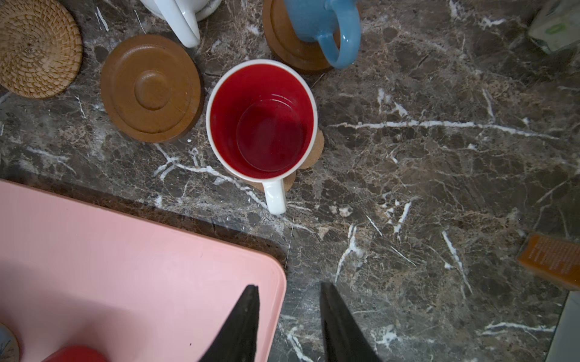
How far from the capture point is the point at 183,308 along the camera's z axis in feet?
0.804

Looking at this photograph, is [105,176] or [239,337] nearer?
[239,337]

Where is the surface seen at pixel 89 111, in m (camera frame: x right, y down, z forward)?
(-0.231, -0.074, 0.233)

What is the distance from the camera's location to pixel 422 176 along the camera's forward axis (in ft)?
0.804

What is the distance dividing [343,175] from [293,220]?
0.079 m

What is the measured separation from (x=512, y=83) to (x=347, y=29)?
0.808 feet

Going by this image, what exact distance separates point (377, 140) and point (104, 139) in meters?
0.320

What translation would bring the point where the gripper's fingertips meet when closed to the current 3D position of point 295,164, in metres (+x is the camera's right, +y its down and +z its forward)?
(0.005, -0.062, 0.067)

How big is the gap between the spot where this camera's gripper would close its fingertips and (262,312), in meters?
0.185

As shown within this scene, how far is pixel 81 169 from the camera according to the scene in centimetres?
23.7

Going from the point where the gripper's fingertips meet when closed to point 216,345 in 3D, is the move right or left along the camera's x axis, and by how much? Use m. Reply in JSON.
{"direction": "left", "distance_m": 0.021}

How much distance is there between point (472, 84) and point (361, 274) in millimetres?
252

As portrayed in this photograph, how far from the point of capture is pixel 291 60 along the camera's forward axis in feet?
0.739

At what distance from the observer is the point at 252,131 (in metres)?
0.227

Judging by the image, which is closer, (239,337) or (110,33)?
(239,337)

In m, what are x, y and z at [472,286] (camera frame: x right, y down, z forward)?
(0.228, 0.125, 0.254)

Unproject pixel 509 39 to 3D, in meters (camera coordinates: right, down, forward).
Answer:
(0.258, -0.155, 0.239)

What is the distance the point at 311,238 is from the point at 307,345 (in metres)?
0.128

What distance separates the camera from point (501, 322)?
257 mm

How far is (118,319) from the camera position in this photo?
0.244 m

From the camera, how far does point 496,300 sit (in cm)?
25.6

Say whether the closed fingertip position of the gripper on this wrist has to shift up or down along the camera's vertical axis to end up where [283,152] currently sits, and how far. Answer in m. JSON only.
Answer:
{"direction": "up", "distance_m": 0.079}

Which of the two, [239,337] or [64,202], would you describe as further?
[64,202]

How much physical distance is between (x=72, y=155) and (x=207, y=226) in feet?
0.571

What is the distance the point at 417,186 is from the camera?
246mm
